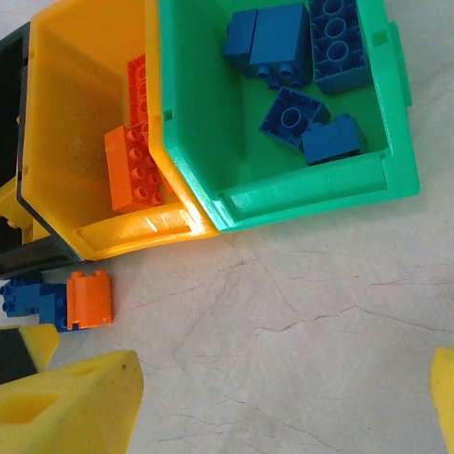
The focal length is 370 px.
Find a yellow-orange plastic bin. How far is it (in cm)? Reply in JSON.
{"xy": [84, 40], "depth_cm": 28.5}
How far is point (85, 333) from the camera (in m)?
0.316
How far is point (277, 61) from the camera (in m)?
0.228
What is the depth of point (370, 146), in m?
0.227
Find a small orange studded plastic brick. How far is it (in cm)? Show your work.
Position in the image: (88, 292)
Edges: (88, 277), (90, 328)
Span in pixels = √((90 − 88)² + (328 − 277)²) = 51 px
Actual span ≈ 3.9 cm
Depth = focal length × actual span ÷ span in pixels = 370 × 3.9 ÷ 51 = 28.3 cm
